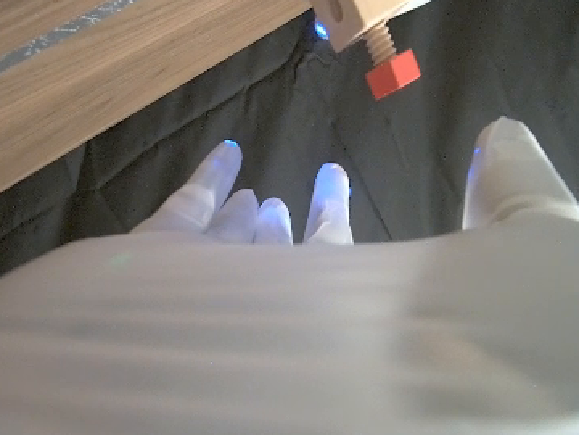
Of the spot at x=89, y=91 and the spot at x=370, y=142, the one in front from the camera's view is the spot at x=89, y=91.
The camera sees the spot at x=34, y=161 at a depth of 47.6cm.
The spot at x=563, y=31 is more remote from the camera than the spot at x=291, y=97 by 20.5cm.
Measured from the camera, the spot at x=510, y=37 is 77.4cm away.
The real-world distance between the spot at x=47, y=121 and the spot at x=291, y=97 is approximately 36.2cm.
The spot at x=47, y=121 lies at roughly 40.8cm from the camera.
